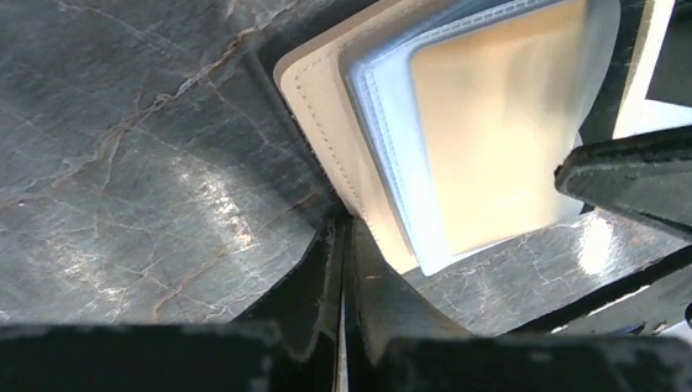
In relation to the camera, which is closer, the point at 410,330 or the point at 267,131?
the point at 410,330

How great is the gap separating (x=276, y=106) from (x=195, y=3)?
29 millimetres

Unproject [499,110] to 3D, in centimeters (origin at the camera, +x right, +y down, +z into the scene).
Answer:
(3.6, -2.0, 12.5)

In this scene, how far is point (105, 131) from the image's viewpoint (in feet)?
0.329

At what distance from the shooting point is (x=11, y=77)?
0.086 meters

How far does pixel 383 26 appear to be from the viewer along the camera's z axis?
0.102 metres

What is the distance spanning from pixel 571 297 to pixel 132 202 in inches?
9.25

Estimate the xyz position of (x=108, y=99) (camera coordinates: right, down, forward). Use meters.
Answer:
(-0.043, -0.017, 0.095)

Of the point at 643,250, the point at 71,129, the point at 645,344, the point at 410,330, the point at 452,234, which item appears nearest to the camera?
the point at 645,344

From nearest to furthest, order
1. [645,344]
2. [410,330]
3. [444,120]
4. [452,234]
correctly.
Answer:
1. [645,344]
2. [410,330]
3. [444,120]
4. [452,234]

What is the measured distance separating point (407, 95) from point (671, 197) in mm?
55

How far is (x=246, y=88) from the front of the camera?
10.5 centimetres

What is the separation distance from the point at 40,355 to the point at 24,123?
7.5cm

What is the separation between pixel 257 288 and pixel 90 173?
0.068 m

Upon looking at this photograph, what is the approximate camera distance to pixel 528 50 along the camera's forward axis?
0.115 metres

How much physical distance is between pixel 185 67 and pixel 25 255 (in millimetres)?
58

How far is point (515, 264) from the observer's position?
218 millimetres

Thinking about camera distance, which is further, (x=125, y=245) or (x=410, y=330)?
(x=125, y=245)

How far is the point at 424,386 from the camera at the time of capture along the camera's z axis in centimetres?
3.2

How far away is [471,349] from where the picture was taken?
0.033m

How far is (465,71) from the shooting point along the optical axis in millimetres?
113

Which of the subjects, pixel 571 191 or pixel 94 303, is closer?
pixel 571 191

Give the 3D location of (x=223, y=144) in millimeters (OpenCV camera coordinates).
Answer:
(-26, -11, 114)
